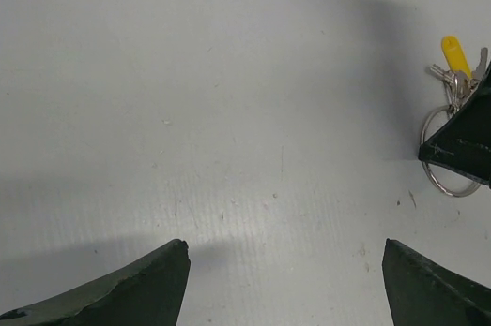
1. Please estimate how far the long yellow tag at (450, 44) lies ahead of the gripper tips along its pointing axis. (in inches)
10.2 inches from the fingertips.
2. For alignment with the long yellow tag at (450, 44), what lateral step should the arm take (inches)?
Just about 6.0 inches right.
